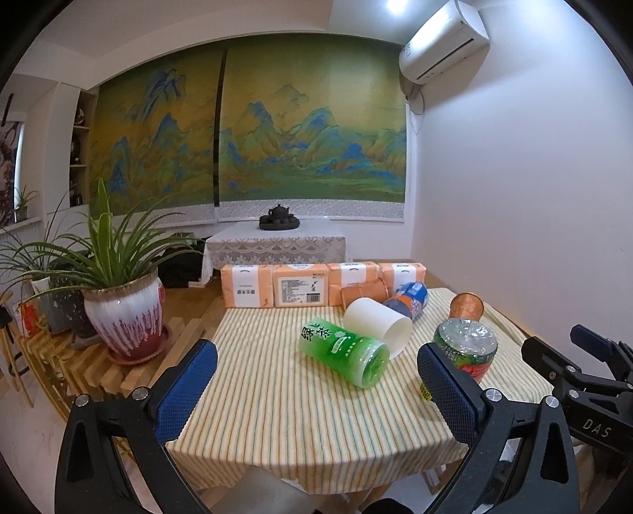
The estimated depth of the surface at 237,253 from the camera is 1178 mm.
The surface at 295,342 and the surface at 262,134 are 1702 mm apart.
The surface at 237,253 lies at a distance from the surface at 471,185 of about 1341 mm.
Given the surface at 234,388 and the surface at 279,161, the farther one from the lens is the surface at 279,161.
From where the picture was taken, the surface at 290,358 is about 359 mm away.
